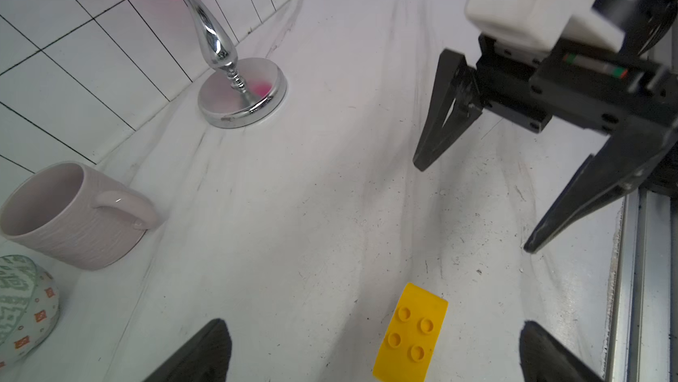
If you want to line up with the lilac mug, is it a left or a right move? In this image, the lilac mug sits on the gripper's left.
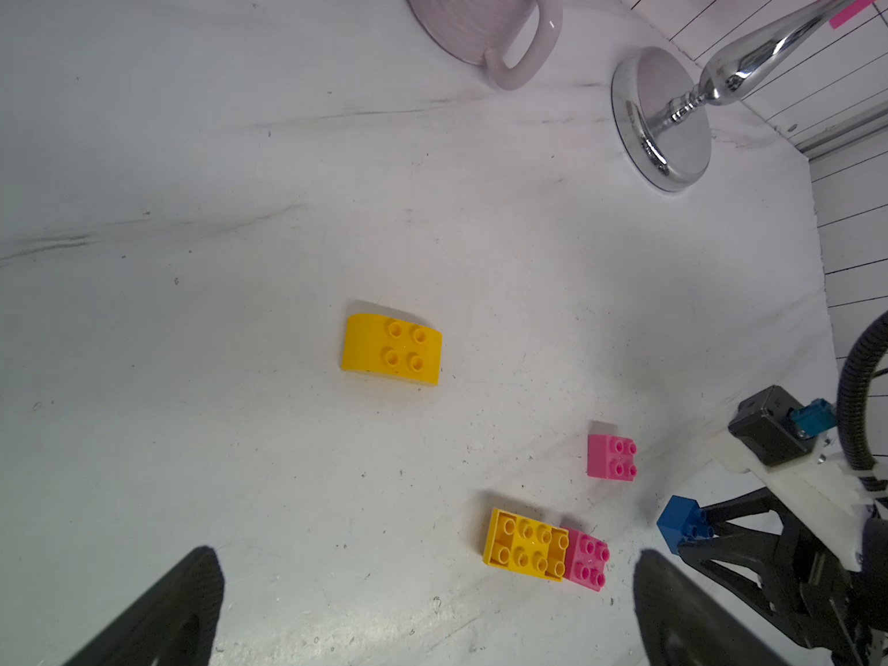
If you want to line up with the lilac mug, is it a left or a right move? In this image, the lilac mug sits on the gripper's right.
